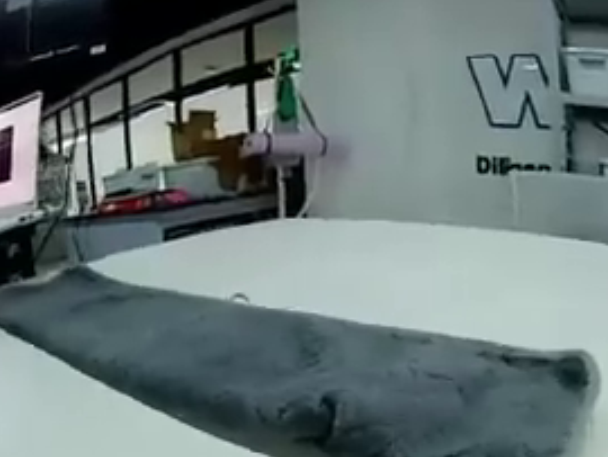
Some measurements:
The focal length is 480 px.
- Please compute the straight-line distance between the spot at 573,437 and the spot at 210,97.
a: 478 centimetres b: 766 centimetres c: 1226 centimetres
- a
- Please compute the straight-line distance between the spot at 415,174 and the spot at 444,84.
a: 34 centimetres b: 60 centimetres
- b
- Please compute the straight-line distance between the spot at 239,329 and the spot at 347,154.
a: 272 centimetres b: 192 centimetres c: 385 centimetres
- a
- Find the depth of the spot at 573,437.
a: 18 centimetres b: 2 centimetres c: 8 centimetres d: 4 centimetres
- a
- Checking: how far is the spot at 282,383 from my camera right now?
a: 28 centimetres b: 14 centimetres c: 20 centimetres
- a
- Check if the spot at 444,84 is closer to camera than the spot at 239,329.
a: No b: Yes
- a
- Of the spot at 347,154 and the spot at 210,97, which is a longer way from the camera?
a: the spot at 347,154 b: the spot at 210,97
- b
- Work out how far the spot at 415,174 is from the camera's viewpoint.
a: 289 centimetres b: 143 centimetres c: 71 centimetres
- a
